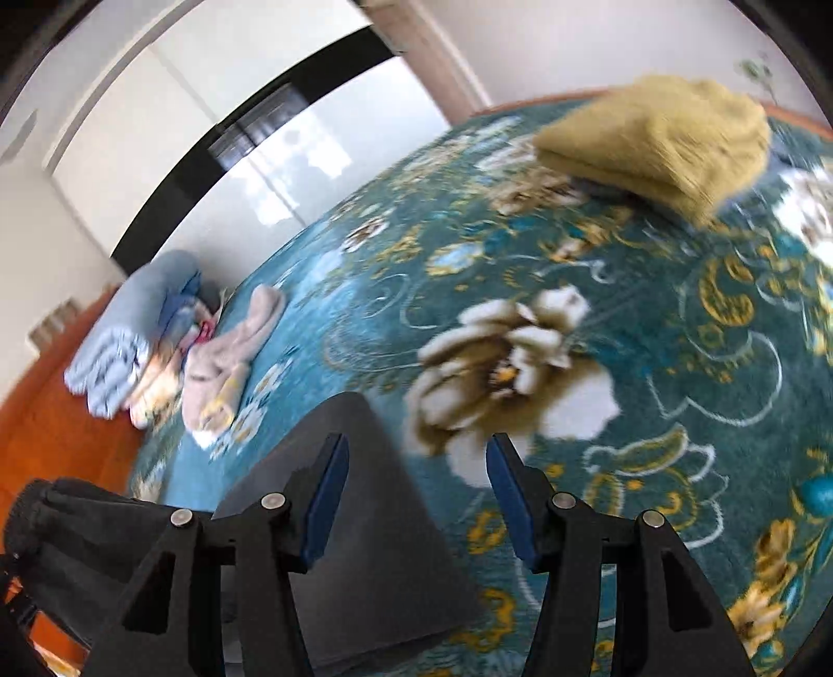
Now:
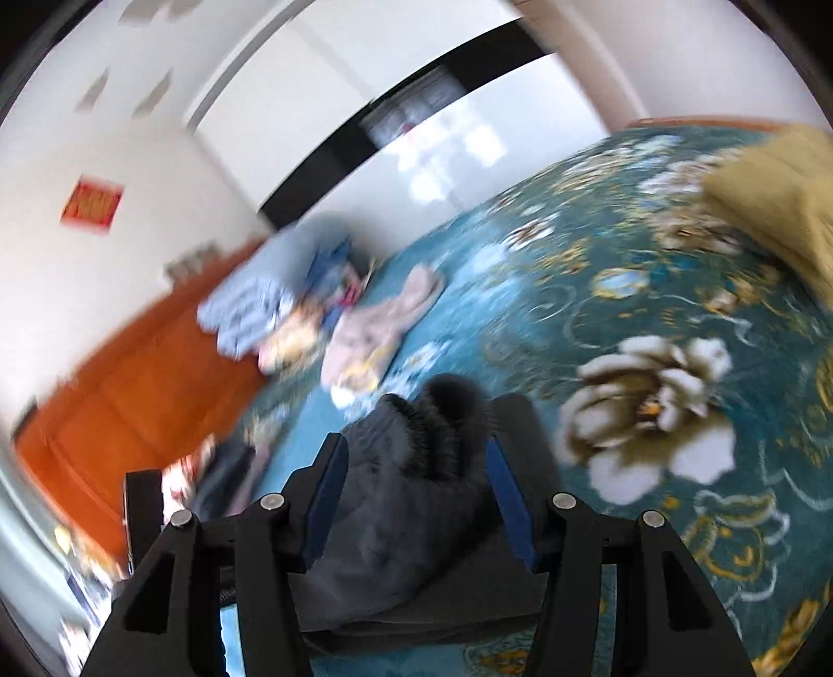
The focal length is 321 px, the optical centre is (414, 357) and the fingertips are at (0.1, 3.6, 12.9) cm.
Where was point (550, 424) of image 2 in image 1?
[394, 418]
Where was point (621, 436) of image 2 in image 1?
[476, 412]
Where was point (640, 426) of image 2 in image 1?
[495, 396]
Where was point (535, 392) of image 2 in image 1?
[376, 389]
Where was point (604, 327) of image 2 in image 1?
[441, 305]
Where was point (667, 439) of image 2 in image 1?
[530, 403]
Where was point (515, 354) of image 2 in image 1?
[354, 354]
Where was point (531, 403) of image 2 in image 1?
[369, 401]
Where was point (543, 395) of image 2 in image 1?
[384, 389]
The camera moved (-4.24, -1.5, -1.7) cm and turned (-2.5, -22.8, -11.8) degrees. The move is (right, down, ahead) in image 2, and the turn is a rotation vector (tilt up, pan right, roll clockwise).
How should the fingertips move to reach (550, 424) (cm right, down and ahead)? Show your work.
In image 1: (394, 418)
Lens distortion: too large to triangulate
Estimated depth ≈ 25.4 cm
Right of the camera ≈ 11.6 cm
Down from the camera ≈ 5.8 cm
Offset = (right, down, depth) − fingertips = (11.6, 5.8, 25.4) − (0.1, 3.6, 12.9) = (11.5, 2.2, 12.5) cm
Between the fingers? no
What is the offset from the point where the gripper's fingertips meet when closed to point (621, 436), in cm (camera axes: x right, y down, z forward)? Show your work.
In image 1: (476, 412)
Lens distortion: too large to triangulate
Estimated depth ≈ 19.5 cm
Right of the camera ≈ 15.2 cm
Down from the camera ≈ 5.8 cm
Offset = (right, down, depth) − fingertips = (15.2, 5.8, 19.5) − (0.1, 3.6, 12.9) = (15.1, 2.2, 6.6) cm
Between the fingers? no
